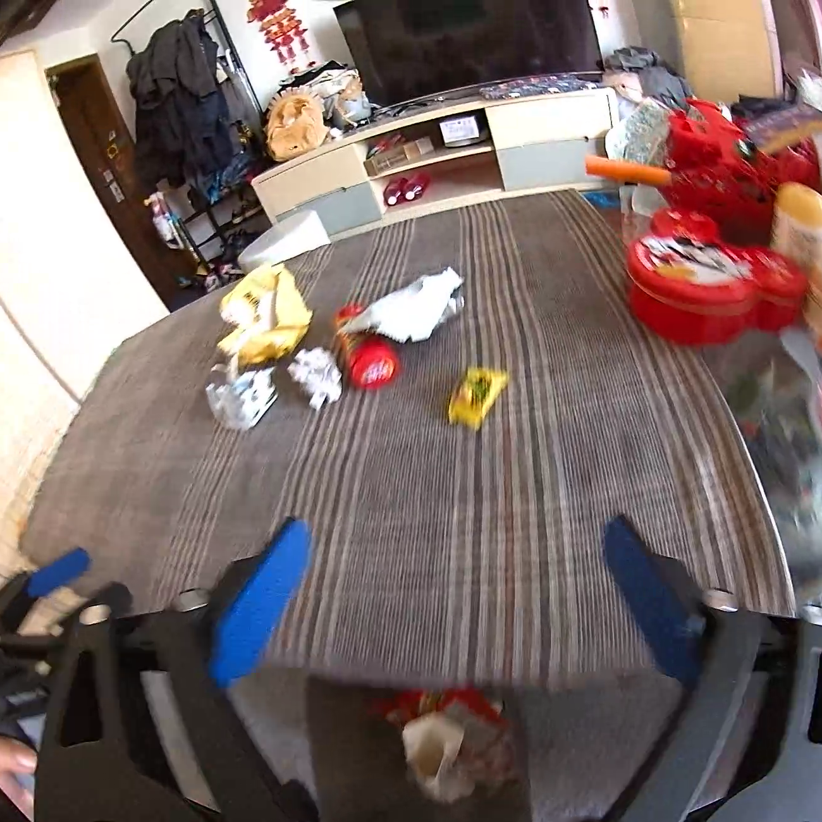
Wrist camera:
- What gripper opening do I need for the yellow wrapper located at (x=476, y=395) (mm)?
- 24 millimetres
- What distance is the yellow wrapper located at (x=476, y=395) from the camera at (mm)?
- 243 millimetres
